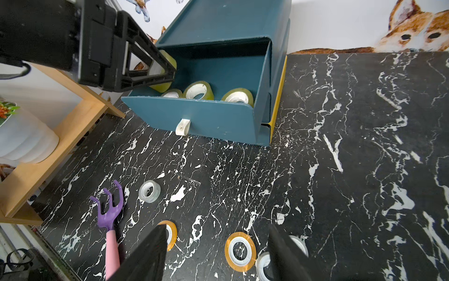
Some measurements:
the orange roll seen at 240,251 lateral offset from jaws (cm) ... 3.8 right
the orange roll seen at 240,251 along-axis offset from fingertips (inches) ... 4.1
